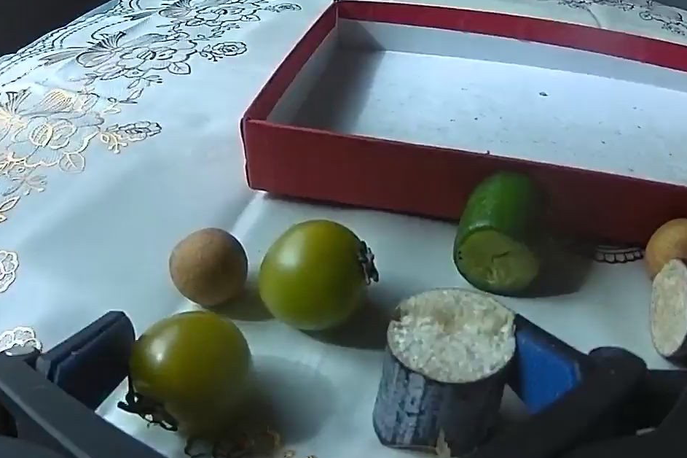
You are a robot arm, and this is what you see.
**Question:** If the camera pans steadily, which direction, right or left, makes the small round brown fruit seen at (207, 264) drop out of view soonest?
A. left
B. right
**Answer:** B. right

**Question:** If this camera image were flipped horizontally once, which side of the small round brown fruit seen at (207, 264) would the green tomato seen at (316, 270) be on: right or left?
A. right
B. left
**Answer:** B. left

